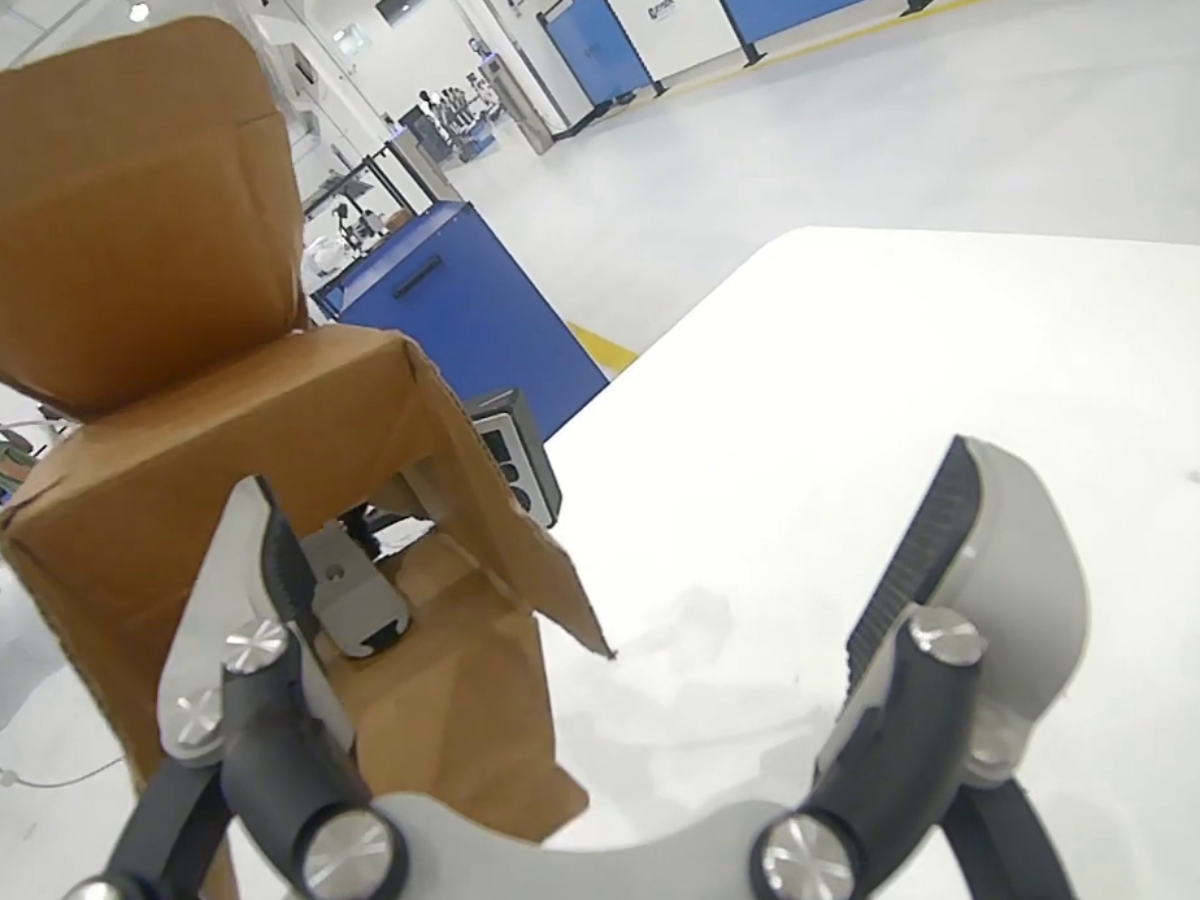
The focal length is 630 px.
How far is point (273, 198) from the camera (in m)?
0.134
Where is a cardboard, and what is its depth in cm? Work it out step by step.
Pixel: (92, 224)
Edge pixels: (24, 584), (418, 348)
Size in pixels = sqrt((418 - 24)^2 + (584 - 348)^2) = 459 px
Physical size: about 8.8 cm
Depth = focal length * physical size / size in pixels = 630 * 8.8 / 459 = 12.1 cm
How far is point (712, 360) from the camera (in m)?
0.655
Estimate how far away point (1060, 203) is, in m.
1.525
